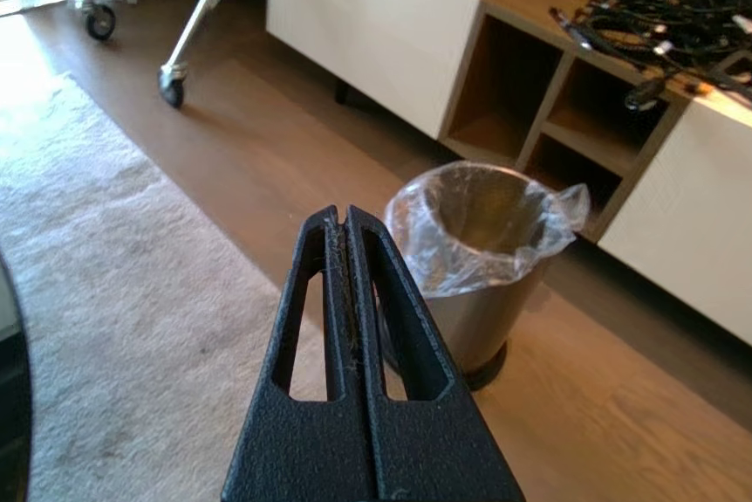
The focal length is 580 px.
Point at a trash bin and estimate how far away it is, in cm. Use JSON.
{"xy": [480, 224], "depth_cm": 86.9}
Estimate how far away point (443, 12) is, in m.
1.073
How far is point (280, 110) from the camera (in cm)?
144.5
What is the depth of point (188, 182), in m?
1.238
